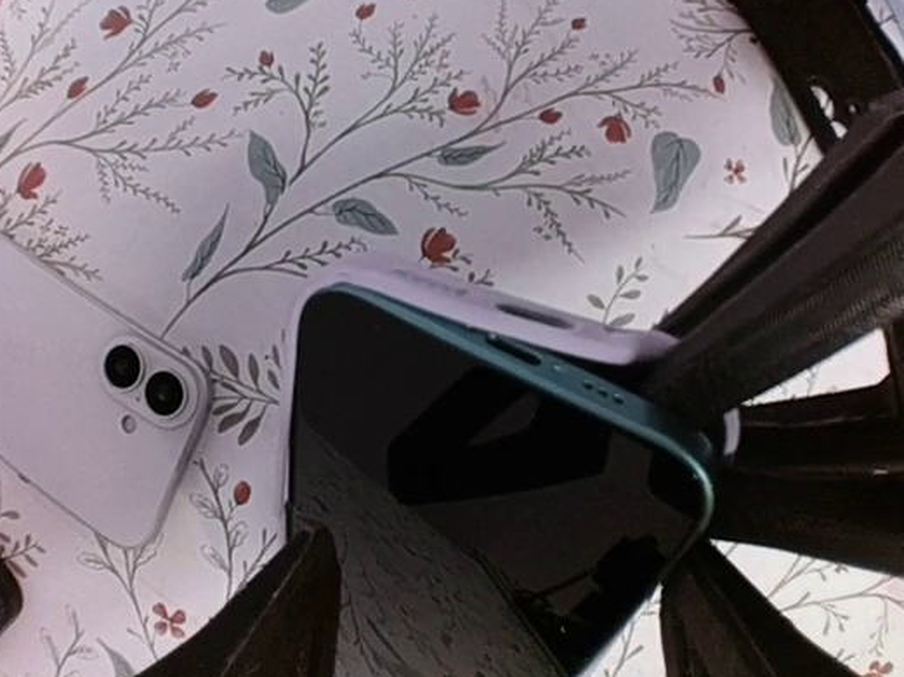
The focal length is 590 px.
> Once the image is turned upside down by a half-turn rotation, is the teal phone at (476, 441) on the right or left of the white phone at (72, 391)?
left
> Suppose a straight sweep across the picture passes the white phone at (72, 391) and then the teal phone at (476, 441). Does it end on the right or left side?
right
